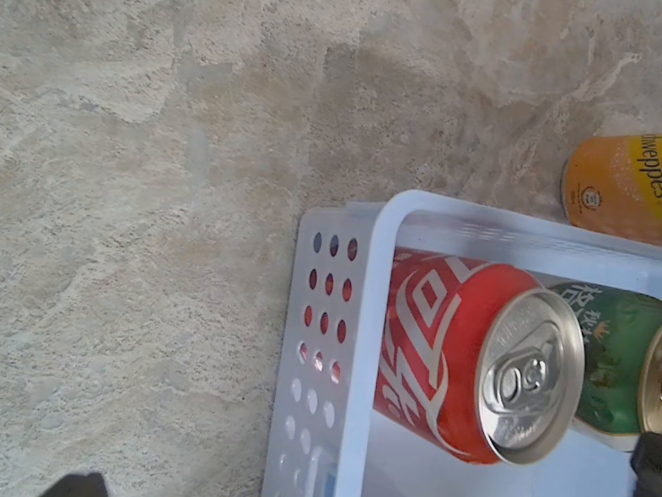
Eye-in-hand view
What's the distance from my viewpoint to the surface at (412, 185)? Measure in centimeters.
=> 29.7 cm
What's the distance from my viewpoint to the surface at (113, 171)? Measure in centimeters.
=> 22.1 cm
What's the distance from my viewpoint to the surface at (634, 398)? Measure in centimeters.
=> 22.4 cm
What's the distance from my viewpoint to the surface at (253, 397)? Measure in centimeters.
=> 26.3 cm
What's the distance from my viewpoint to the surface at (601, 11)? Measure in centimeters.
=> 36.8 cm
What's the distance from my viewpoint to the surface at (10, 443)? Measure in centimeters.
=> 21.6 cm
